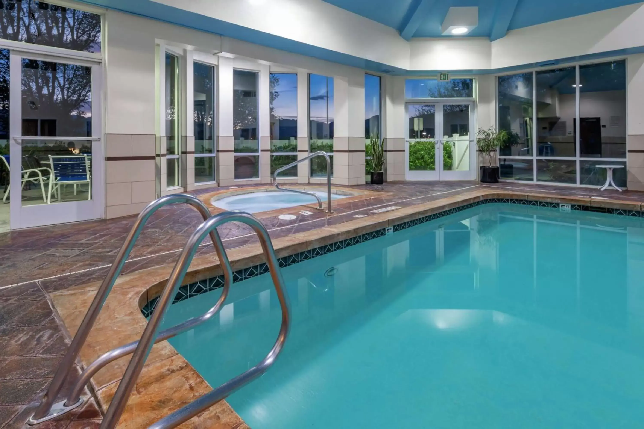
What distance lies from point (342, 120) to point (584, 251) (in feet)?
19.5

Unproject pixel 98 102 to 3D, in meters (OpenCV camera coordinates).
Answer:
(-2.97, -1.49, 5.51)

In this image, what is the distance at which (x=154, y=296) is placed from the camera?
3.04 m

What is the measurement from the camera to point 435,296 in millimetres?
3641

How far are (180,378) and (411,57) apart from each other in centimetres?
979

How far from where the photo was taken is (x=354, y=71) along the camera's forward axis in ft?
30.7

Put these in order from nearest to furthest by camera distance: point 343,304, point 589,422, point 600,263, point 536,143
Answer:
1. point 589,422
2. point 343,304
3. point 600,263
4. point 536,143

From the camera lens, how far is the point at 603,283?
390 cm

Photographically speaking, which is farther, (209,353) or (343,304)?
(343,304)

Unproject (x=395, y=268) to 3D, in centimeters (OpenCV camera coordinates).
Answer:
(79, 58, 442)

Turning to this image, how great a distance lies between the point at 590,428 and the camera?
1.92 m

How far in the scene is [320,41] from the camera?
7535mm

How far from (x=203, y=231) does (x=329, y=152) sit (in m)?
9.59

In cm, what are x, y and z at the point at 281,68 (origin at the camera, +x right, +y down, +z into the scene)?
(-103, -375, 1066)

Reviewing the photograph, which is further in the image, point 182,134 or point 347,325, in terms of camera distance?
point 182,134

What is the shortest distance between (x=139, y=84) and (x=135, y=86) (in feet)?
0.21

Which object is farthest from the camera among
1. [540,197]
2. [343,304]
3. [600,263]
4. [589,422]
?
[540,197]

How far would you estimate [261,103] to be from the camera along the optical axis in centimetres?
1052

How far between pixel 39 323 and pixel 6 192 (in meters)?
3.56

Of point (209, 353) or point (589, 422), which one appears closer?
point (589, 422)

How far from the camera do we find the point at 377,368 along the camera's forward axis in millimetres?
2463

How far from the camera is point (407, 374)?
240 cm

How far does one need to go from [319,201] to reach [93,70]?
139 inches
